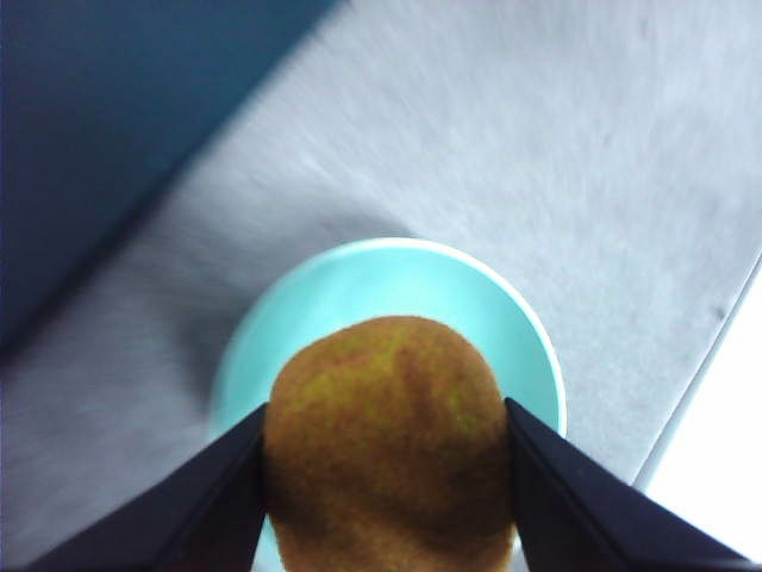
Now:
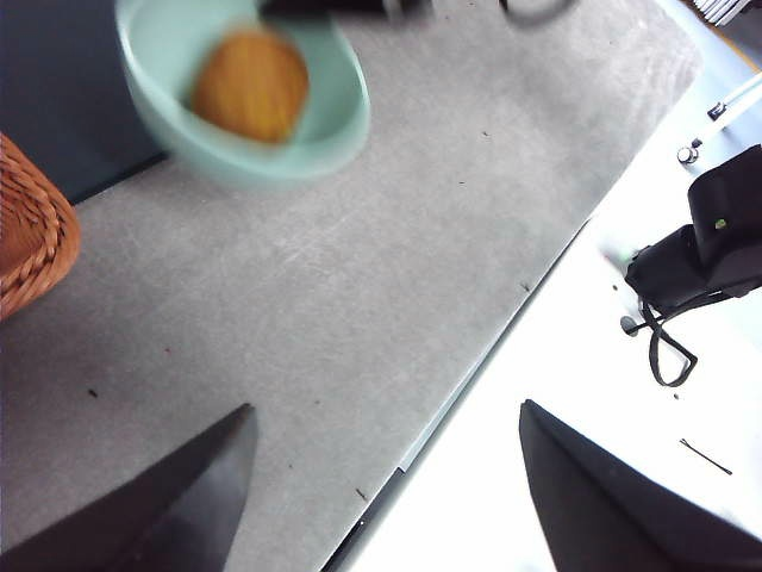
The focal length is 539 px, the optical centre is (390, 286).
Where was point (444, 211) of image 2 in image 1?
[579, 207]
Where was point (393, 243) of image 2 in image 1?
hidden
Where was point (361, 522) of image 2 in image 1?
out of view
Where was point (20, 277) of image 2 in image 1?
out of view
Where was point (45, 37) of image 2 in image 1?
out of view
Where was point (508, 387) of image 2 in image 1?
[692, 495]
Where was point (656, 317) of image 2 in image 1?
out of view
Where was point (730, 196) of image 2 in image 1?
out of view
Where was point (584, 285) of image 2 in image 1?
out of view
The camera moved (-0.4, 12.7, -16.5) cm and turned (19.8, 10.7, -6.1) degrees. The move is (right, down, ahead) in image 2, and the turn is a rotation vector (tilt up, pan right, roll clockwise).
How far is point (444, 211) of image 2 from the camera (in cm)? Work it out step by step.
Same point in image 1: (579, 207)
Lens distortion: small
Without the rotation = (579, 207) rotated by (-19.8, -10.7, 6.1) degrees = (470, 410)
Parallax in y = 410 - 211 = 199 px
Pixels from centre = 410 - 286 = 124 px
Depth = (focal length * move down - pixels from centre * move ahead) / parallax = (539 * 12.7 - 124 * (-16.5)) / 199 = (6845.3 - (-2046)) / 199 = 8891.3 / 199 = 44.7 cm
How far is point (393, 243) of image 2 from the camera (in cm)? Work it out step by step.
Same point in image 1: hidden, so can't triangulate
Depth ≈ 41.1 cm
